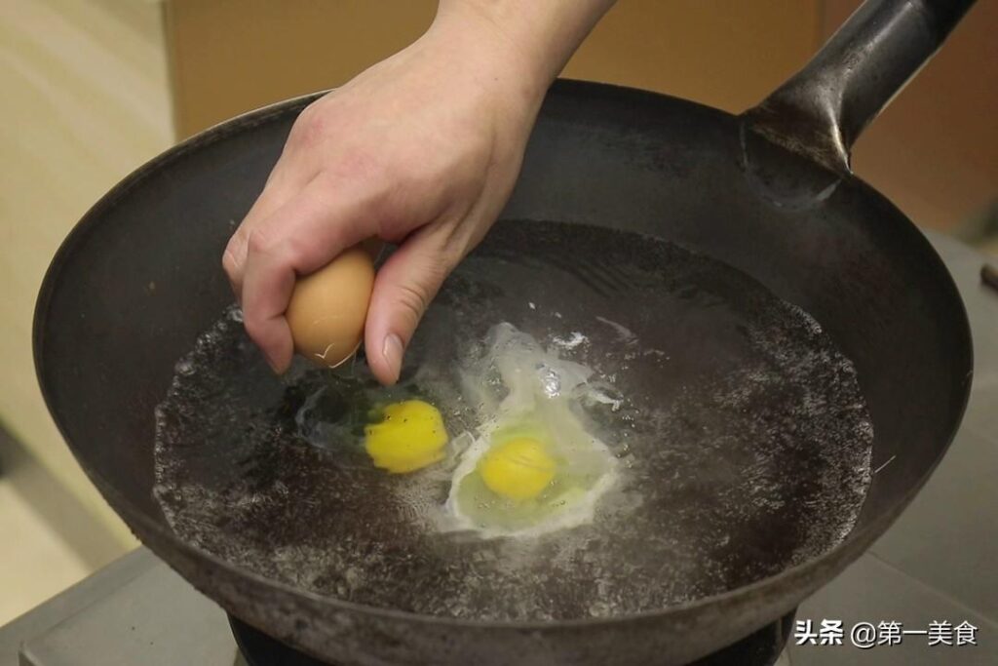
Relative to the camera, the egg yolk near column 406, row 438 sits at a depth of 78.0 centimetres.
Relative to the camera, the brown egg sits at a depth of 75.2 centimetres.
Relative to the camera, the point at column 97, row 392 sits at a depth of 75.4 centimetres.
Relative to the camera, the point at column 490, row 398 sits at a depth of 81.7 centimetres.
Relative to the camera, the point at column 254, row 468 sits at a depth of 75.9 centimetres.
Relative to the camera, the point at column 754, row 252 sits at a depth of 88.4 centimetres.
